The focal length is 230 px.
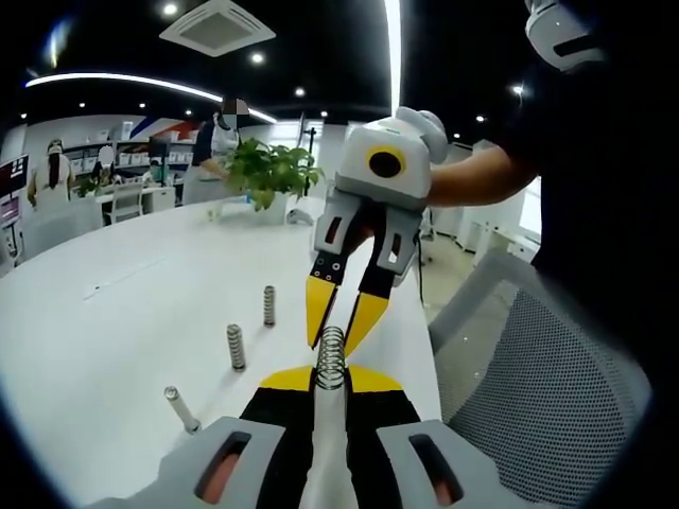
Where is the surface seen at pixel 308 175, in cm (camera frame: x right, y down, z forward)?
(-9.9, -34.4, 83.6)

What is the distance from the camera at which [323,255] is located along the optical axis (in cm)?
16.2

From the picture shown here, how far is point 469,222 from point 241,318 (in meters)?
5.355

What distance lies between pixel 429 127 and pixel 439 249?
15.016ft

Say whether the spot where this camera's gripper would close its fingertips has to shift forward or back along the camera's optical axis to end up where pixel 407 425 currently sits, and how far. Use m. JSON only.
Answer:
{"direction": "back", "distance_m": 0.058}

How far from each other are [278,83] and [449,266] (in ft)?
15.009

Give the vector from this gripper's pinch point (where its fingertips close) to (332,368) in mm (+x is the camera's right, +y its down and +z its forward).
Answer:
(-4, 1, 0)

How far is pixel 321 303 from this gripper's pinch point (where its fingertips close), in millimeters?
46

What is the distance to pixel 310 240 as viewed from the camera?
0.685 meters

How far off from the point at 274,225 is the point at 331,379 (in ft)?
2.522

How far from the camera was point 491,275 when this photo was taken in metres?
0.267

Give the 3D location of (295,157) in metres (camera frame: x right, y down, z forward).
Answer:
(-0.139, -0.387, 0.754)

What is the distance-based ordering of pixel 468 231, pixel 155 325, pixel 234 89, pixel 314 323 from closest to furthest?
pixel 314 323 → pixel 155 325 → pixel 234 89 → pixel 468 231

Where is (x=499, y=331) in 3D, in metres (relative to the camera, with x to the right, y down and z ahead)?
(0.216, 0.090, 0.222)

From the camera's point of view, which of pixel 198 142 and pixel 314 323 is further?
pixel 198 142

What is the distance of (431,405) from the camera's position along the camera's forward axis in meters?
0.186

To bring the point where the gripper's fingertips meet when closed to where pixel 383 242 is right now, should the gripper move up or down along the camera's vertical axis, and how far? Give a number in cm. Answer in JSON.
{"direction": "up", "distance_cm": 7.4}

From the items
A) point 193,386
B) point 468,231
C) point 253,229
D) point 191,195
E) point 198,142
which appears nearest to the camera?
point 193,386

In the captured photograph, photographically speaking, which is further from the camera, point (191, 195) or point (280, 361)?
point (191, 195)

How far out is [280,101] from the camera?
385.8cm

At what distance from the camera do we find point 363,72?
2647 mm

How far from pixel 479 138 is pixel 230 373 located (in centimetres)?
582.5

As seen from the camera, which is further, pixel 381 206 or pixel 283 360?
pixel 283 360

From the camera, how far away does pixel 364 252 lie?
63.6 centimetres

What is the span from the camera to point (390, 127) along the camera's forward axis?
0.439 feet

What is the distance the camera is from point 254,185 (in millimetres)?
731

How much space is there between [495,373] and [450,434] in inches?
8.30
